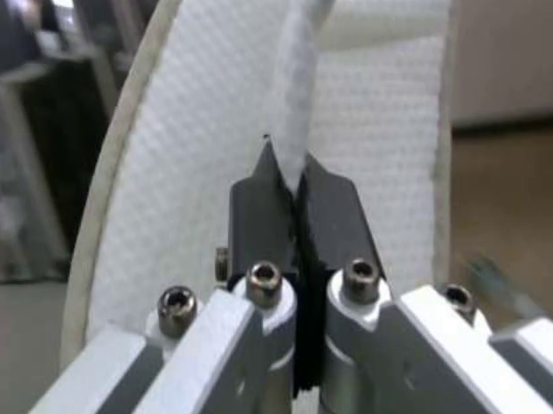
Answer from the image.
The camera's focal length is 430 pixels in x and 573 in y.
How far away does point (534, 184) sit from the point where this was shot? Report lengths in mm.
1209 mm.

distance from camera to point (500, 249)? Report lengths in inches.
41.3 in.

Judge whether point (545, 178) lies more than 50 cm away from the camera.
Yes.

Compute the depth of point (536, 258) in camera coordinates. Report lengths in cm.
97.9 cm.

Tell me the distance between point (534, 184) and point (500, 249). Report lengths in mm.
268 mm.

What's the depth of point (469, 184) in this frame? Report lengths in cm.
133.4 cm.

